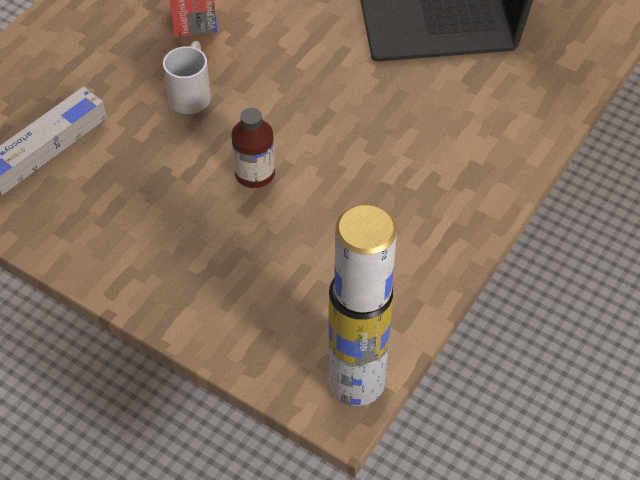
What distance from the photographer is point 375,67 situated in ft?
6.189

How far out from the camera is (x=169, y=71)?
181.6 cm

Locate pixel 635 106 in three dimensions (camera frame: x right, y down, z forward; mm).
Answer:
(700, -296, 2652)

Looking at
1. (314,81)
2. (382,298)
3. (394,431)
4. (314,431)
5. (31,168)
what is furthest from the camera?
(394,431)

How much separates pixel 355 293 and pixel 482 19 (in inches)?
30.39

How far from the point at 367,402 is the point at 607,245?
1062 millimetres

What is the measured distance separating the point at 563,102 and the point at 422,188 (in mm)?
282

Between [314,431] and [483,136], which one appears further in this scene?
[483,136]

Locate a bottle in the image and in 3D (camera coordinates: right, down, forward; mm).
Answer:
(253, 150), at (-93, -125, 1675)

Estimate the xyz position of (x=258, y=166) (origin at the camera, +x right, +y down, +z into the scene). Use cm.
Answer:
(-8.8, -10.5, 170.4)

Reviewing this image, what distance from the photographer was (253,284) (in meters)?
1.644

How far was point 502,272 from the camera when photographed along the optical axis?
2389 mm

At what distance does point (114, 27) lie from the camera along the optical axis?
1939 mm

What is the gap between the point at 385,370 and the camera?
1.502m

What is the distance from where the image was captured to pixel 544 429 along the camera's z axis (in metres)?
2.184

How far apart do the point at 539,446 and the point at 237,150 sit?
861 millimetres

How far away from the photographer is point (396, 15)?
1938 mm

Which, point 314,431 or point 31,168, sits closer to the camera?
point 314,431
